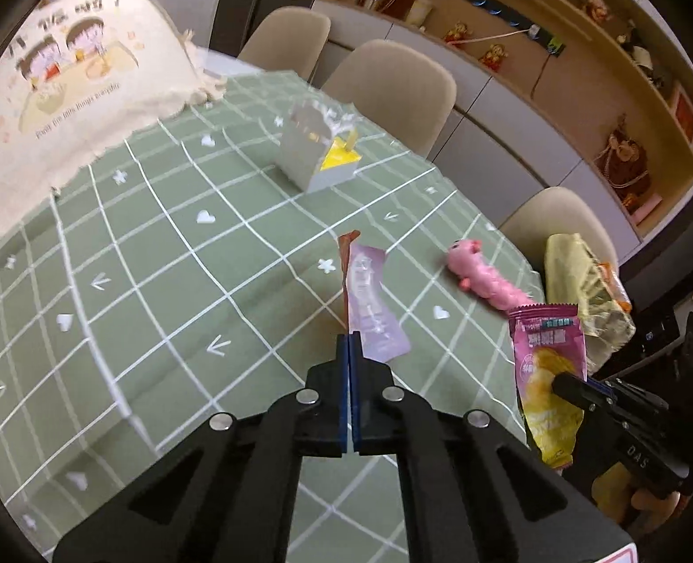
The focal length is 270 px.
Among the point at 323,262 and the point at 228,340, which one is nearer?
the point at 228,340

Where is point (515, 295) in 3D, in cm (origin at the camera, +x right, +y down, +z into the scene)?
(18.0, 1.5, 24.9)

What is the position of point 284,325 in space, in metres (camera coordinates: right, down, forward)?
(-0.040, 0.029, 0.172)

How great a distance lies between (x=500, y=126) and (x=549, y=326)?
89.1 centimetres

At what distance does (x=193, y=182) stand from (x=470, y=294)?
284 mm

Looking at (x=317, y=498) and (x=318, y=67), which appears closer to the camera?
(x=317, y=498)

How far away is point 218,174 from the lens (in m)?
0.217

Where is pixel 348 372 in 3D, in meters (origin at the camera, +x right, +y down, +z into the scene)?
(0.001, 0.033, 0.094)

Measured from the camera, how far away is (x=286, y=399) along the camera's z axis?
0.076 m

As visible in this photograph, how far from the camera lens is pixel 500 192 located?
85.5cm

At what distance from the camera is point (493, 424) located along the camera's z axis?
62 millimetres

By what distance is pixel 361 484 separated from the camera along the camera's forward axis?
135 millimetres

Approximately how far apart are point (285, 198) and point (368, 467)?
0.722 feet

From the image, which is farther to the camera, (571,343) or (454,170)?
(454,170)

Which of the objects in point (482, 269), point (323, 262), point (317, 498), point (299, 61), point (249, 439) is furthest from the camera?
point (299, 61)

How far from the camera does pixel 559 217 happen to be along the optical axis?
364 mm

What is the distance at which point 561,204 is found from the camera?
1.175 feet

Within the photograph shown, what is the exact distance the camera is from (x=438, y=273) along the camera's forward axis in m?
0.250

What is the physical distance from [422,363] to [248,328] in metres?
0.127

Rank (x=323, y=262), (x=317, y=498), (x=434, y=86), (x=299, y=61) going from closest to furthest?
(x=317, y=498)
(x=323, y=262)
(x=434, y=86)
(x=299, y=61)

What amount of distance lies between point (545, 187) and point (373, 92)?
0.683 m

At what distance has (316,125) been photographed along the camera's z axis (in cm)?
19.6
